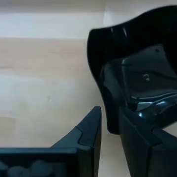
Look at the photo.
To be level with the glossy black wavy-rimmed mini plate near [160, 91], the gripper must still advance 3.0cm.
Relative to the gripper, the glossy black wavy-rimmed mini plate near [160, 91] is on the right.
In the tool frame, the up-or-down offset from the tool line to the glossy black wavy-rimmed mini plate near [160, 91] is 0.5cm up.
